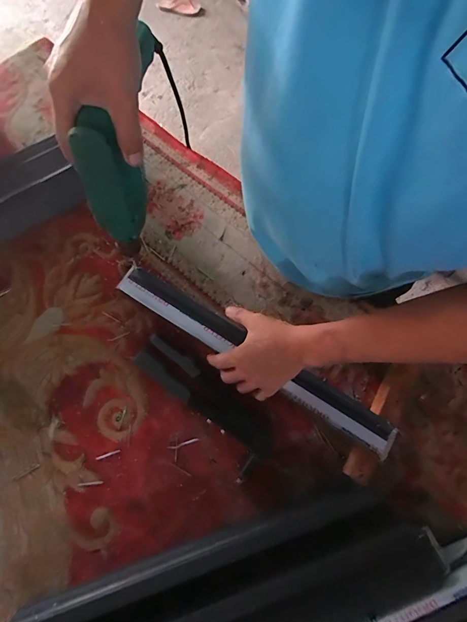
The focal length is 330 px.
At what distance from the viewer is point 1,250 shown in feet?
1.80

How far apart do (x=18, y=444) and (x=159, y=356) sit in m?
0.24

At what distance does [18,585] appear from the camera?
1.418 feet

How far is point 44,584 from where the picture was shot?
43.3cm

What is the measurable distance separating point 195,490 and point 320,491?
17.9cm

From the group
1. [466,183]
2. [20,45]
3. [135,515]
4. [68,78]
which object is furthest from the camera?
[20,45]

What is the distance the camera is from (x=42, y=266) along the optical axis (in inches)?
22.24

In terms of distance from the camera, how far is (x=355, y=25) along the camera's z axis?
19.0 cm

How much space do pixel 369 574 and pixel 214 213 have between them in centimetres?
58.2

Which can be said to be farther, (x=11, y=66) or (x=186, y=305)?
(x=11, y=66)

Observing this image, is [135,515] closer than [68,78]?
No

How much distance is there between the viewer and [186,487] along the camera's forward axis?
477 mm

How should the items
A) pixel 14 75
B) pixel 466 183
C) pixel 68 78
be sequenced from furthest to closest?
1. pixel 14 75
2. pixel 68 78
3. pixel 466 183

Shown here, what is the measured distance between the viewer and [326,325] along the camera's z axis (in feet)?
1.33

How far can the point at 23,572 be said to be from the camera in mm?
437

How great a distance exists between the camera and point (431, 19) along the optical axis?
0.16 m

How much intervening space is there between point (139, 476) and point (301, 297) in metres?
0.37

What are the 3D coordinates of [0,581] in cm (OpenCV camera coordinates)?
(-30.9, 35.9, 43.4)

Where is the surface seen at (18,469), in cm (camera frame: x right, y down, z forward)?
(-31.4, 23.1, 47.7)

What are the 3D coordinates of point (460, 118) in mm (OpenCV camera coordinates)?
(124, -105, 179)

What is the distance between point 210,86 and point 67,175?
1.61 metres

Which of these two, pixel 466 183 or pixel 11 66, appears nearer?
pixel 466 183

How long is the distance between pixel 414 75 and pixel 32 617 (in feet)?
2.19
